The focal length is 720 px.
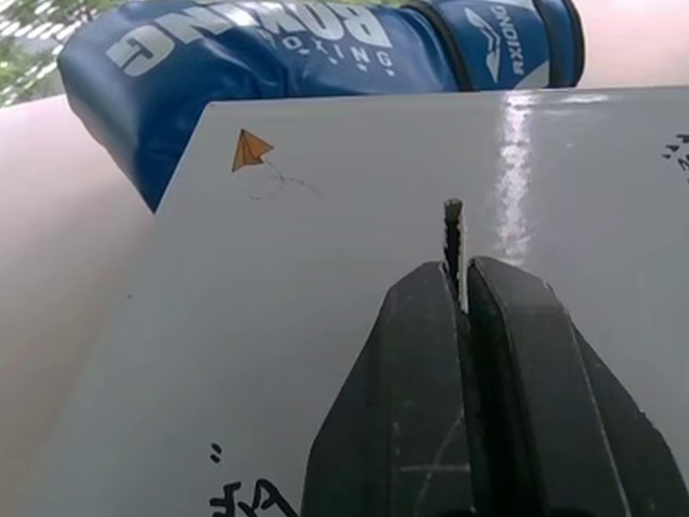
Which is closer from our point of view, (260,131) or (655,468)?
(655,468)

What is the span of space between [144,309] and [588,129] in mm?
100

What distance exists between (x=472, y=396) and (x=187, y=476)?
4.7cm

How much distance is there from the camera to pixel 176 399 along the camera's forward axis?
0.357ft

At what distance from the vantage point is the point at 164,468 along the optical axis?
0.100 metres

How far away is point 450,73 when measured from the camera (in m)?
0.281

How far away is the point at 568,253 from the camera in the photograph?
127mm

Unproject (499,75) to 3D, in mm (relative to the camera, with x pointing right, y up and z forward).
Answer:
(65, 77, 294)

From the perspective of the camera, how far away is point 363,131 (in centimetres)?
16.2

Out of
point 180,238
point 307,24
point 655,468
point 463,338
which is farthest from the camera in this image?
point 307,24

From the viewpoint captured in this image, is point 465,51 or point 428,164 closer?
point 428,164

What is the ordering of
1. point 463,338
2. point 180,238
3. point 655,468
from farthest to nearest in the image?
point 180,238
point 463,338
point 655,468

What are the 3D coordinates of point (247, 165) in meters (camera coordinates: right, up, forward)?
(-0.021, 0.020, 0.158)

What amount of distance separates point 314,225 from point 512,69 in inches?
7.48

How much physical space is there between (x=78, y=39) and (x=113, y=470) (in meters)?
0.207

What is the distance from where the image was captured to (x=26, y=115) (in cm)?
41.7

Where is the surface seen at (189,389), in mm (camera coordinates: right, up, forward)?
(-23, -20, 111)

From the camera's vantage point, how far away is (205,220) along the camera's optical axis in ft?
0.476

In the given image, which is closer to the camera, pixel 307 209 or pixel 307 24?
pixel 307 209

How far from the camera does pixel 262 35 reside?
0.240 m

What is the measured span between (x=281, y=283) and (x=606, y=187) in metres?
0.067

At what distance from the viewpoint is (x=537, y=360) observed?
0.231 feet
